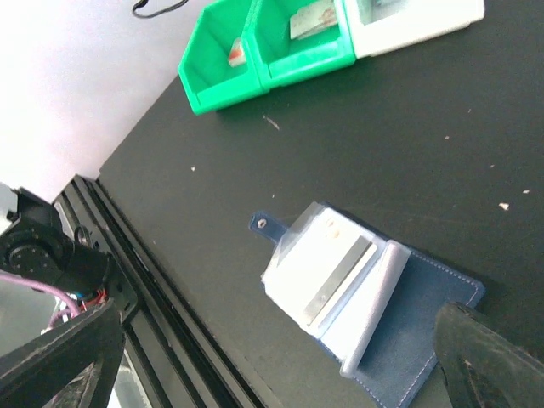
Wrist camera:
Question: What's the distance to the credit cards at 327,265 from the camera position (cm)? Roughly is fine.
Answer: Depth: 28 cm.

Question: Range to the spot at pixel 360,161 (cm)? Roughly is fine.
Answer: Somewhere near 33 cm.

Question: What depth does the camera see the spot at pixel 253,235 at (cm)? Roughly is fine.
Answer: It's about 36 cm away.

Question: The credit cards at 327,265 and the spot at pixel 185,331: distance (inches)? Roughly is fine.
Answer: ~7 in

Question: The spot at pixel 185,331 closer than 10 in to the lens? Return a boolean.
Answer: False

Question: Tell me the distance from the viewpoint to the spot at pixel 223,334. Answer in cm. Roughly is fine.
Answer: That's 32 cm.

